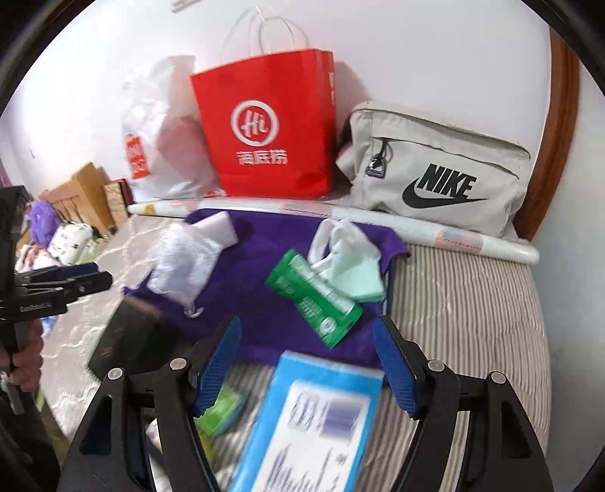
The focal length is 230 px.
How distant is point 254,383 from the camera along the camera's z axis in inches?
8.74

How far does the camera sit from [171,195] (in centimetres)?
42.1

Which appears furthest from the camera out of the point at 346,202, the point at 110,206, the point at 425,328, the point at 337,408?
the point at 110,206

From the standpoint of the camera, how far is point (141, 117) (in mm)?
308

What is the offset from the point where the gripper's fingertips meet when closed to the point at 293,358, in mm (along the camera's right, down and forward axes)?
(-12, 48, 53)

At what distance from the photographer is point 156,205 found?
0.43 meters

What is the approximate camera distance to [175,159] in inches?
14.76

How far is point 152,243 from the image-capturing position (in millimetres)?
396

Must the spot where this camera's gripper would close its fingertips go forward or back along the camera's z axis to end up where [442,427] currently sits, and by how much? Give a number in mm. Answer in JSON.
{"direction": "back", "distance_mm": 85}

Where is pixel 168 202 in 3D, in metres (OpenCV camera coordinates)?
(-0.298, -0.118, 0.425)

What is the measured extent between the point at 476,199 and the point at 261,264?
0.34 metres

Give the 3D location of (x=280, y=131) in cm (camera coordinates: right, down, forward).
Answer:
(-4.3, -20.3, 33.6)

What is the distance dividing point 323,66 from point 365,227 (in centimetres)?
25.9

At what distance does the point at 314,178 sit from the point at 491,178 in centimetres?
30.1

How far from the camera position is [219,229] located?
0.33m

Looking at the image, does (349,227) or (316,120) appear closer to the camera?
(349,227)

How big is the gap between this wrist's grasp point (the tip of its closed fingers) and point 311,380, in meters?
0.07

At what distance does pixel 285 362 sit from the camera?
0.18 metres

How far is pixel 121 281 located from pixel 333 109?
1.638 feet

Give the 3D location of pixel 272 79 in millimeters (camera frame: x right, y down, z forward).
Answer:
(-52, -266, 272)

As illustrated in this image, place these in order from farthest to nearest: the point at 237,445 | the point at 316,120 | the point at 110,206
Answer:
the point at 110,206 → the point at 316,120 → the point at 237,445

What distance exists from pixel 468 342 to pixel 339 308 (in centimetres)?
17.4

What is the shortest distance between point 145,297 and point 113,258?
238 millimetres

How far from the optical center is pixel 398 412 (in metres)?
0.19

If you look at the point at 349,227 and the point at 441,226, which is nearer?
the point at 349,227

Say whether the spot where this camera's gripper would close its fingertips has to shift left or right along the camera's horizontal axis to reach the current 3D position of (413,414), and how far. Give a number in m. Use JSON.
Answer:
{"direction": "right", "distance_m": 0.034}

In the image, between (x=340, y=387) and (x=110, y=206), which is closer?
(x=340, y=387)
